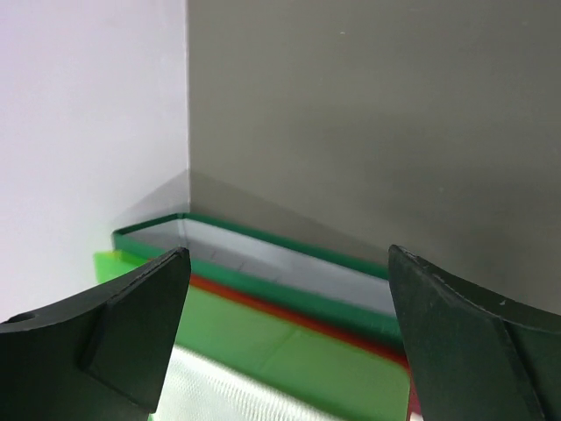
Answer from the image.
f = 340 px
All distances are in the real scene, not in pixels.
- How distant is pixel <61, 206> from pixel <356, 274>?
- Looks like 22.9 cm.
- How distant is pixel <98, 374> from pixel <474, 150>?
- Looks like 15.2 cm.
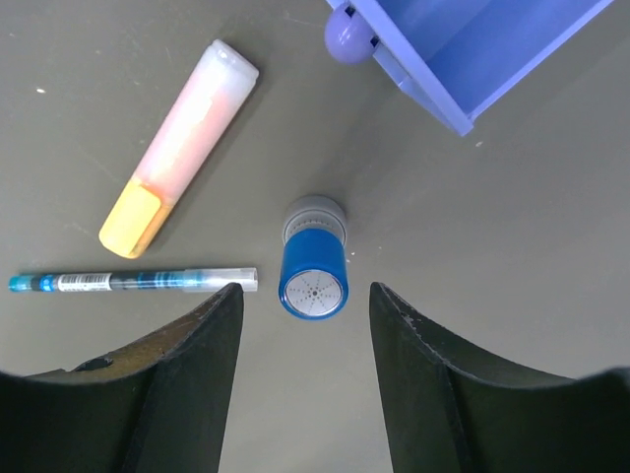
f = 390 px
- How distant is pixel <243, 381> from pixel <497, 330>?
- Looks like 16.9 cm.
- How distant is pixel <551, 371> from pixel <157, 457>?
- Looks like 26.7 cm.
